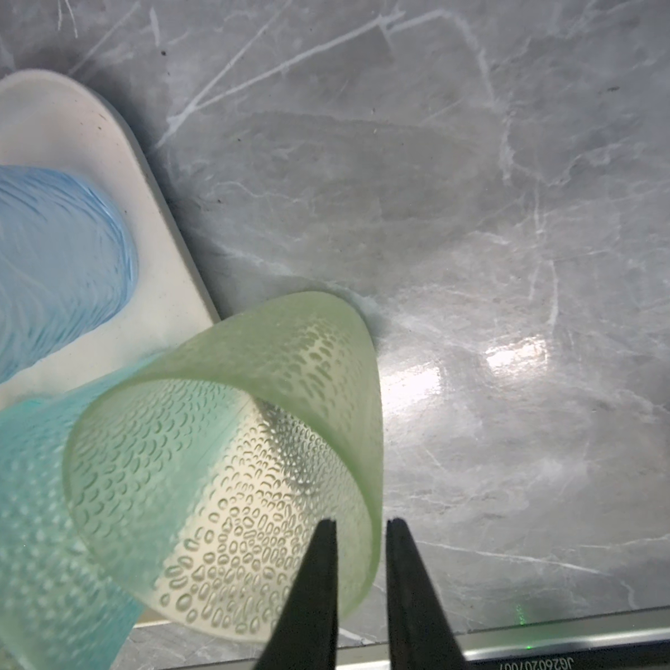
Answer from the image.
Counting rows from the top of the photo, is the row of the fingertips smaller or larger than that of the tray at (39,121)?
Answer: larger
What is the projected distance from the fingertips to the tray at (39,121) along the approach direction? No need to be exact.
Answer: 112mm
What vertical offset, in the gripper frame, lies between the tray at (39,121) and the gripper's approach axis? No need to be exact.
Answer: up by 87mm
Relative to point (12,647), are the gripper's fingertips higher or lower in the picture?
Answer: higher
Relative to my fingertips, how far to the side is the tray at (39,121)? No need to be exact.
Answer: left by 132mm
